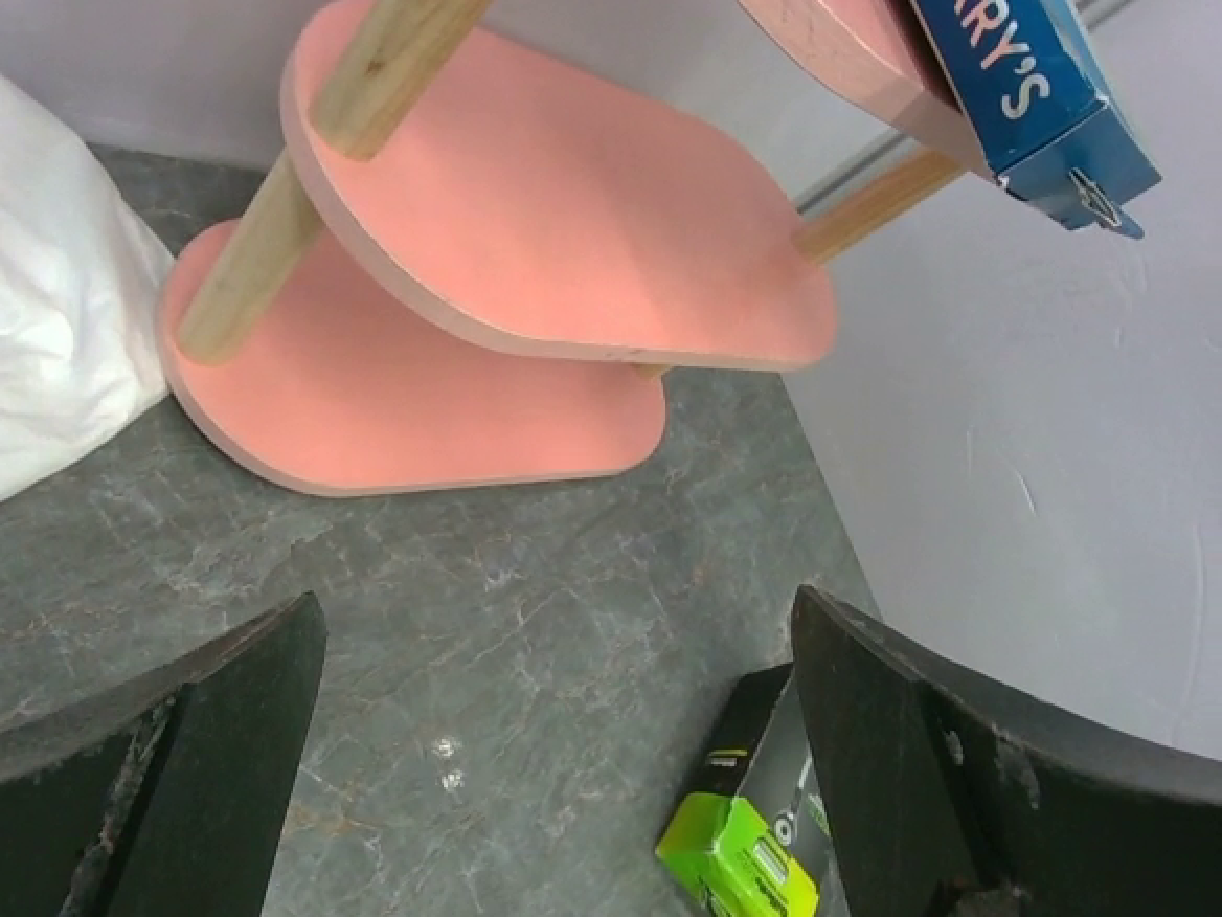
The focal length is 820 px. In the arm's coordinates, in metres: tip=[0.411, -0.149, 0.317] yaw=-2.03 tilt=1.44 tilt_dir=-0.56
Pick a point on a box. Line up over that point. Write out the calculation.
Box: pixel (745, 842)
Where the gripper would land: (136, 827)
Offset right in the picture: about 0.352 m
Offset up in the picture: about 0.018 m
Picture right, in the arm's axes = (cos(yaw), sin(yaw)) = (cos(-2.03), sin(-2.03)) = (-0.443, -0.896)
Picture up, in the arm's axes = (-sin(yaw), cos(yaw)) = (0.896, -0.443)
Move = offset right * picture right + offset up * picture up = 0.352 * (-0.443, -0.896) + 0.018 * (0.896, -0.443) = (-0.140, -0.323) m
Goal = tip + move = (0.411, -0.149) + (-0.140, -0.323) = (0.271, -0.472) m
Length of the move = sqrt((-0.140)^2 + (-0.323)^2) = 0.352 m
Lined up before the move (within 0.02 m)? 0.352 >= 0.02, so no
